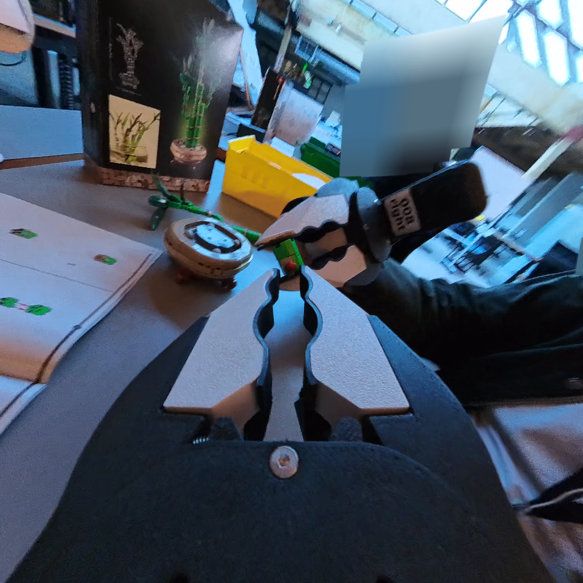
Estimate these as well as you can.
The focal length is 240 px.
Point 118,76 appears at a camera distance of 0.308 meters.
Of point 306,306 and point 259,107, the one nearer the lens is point 306,306.
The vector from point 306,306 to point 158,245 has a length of 0.291 meters.
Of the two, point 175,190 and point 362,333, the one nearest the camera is point 362,333.
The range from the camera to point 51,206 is 0.294 meters.
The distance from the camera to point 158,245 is 0.323 meters.
